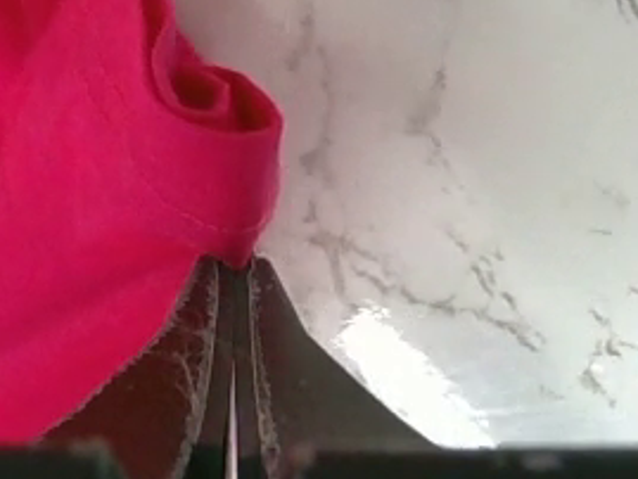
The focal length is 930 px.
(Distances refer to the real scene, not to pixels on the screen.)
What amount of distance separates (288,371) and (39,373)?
0.117m

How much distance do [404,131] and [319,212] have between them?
0.028m

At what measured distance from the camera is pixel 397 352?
0.728 feet

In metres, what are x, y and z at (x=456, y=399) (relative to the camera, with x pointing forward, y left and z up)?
(0.219, -0.031, -0.036)

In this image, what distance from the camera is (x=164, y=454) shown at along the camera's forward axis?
7.5 cm

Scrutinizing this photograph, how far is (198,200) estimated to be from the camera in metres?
0.164

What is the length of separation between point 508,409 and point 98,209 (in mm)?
102

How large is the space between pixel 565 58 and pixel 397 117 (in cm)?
3.9

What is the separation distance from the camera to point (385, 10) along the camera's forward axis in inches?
8.18

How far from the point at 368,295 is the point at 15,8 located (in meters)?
0.112

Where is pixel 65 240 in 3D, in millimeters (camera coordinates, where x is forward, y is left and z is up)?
(189, 52, 0)

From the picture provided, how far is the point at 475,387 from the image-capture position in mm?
217

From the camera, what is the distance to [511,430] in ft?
0.710

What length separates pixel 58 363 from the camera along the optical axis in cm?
19.6

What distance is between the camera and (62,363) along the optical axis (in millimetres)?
195

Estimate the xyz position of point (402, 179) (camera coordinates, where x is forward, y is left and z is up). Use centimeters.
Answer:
(21.4, -1.9, 1.4)

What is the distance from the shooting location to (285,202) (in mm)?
225

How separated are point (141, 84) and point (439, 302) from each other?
3.56 inches
